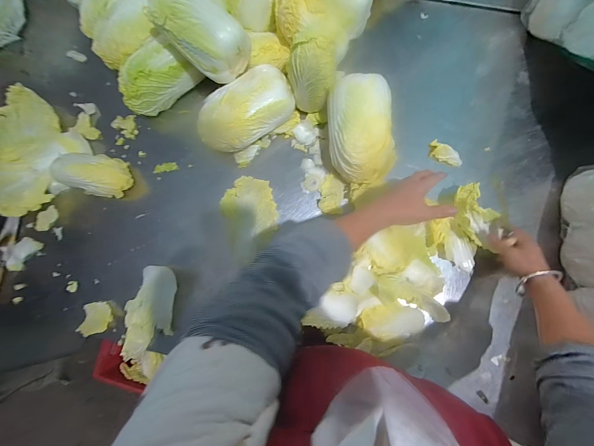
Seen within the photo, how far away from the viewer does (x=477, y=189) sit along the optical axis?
1.671 ft

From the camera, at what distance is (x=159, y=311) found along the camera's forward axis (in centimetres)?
52.0

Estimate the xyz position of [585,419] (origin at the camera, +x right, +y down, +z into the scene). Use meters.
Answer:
(0.290, 0.197, 0.256)

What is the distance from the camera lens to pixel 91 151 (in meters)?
0.573

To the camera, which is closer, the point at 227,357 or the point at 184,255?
the point at 227,357

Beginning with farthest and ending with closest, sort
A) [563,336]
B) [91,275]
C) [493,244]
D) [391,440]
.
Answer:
[91,275], [493,244], [563,336], [391,440]

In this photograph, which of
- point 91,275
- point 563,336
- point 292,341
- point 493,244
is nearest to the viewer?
point 292,341

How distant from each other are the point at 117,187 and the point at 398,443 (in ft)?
2.050

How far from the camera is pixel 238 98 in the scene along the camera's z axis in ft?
1.568

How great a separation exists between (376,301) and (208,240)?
38.3 centimetres

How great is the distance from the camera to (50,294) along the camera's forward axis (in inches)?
22.17

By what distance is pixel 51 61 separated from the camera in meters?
0.632

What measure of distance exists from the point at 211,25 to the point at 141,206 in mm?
383

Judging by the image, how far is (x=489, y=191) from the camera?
54.8cm

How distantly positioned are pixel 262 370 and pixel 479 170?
59.9 centimetres

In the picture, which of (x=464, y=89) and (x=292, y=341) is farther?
(x=464, y=89)

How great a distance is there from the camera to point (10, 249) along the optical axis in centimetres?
54.8

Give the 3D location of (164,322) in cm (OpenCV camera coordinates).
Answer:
(-27.1, 20.5, 52.1)

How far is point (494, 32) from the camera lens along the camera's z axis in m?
0.576

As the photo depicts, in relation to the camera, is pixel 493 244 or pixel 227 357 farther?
pixel 493 244

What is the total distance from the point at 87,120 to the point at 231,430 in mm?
712

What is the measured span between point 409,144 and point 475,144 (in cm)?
13.7

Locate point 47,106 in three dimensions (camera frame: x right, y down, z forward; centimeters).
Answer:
(-57.5, -26.7, 58.4)
